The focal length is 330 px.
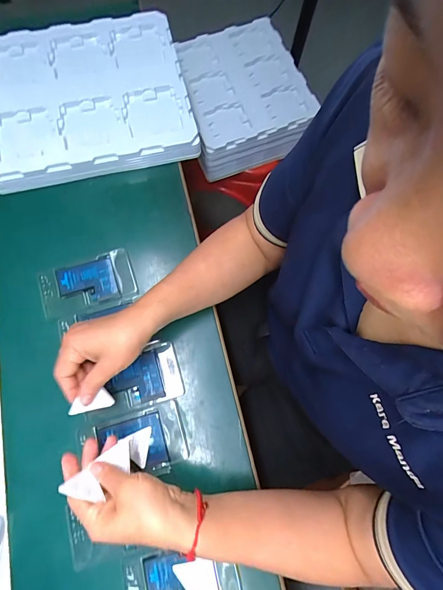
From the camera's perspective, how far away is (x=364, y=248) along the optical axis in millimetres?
95

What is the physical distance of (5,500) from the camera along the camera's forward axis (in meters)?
0.40

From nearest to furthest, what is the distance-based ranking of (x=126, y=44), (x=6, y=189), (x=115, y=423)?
(x=115, y=423) < (x=6, y=189) < (x=126, y=44)

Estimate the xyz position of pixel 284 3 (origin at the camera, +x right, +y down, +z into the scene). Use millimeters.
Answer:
(169, -783, 890)

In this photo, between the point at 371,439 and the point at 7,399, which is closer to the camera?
the point at 371,439

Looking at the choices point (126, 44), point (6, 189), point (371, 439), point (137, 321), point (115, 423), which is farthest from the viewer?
point (126, 44)

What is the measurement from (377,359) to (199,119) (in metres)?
0.68

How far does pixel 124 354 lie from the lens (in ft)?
1.19

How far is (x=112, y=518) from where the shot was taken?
304 millimetres

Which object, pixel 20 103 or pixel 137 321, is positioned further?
pixel 20 103

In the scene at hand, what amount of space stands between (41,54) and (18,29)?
58mm

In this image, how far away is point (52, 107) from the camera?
1.730ft

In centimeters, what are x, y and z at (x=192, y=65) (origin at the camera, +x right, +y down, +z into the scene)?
(-6.8, -53.8, 77.9)

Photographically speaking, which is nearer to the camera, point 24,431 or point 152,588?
point 152,588

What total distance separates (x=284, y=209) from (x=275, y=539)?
0.34 m

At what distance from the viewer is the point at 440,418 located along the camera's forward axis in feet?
0.66

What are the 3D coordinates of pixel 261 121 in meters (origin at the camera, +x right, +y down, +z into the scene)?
(0.088, -0.389, 0.742)

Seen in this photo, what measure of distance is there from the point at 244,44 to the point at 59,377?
0.86m

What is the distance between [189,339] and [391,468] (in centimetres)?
27.4

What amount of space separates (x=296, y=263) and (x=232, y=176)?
586 mm

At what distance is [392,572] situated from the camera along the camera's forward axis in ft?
0.95

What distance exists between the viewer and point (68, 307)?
17.97 inches

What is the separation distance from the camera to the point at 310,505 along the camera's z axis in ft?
1.19
